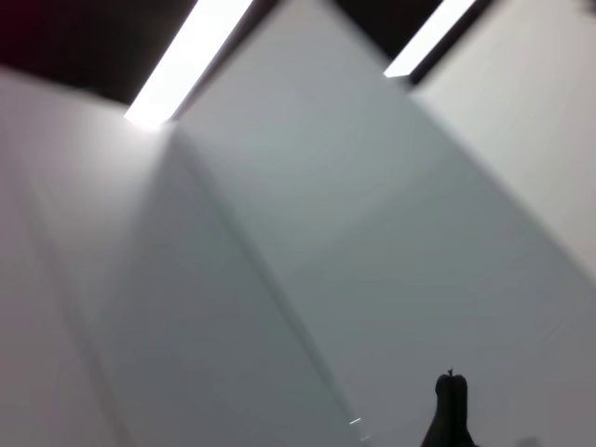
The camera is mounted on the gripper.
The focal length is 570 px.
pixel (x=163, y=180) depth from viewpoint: 96 cm
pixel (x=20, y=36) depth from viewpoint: 177 cm
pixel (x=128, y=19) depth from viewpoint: 187 cm
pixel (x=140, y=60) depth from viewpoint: 186 cm
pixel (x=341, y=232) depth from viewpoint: 96 cm
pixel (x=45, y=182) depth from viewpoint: 73 cm
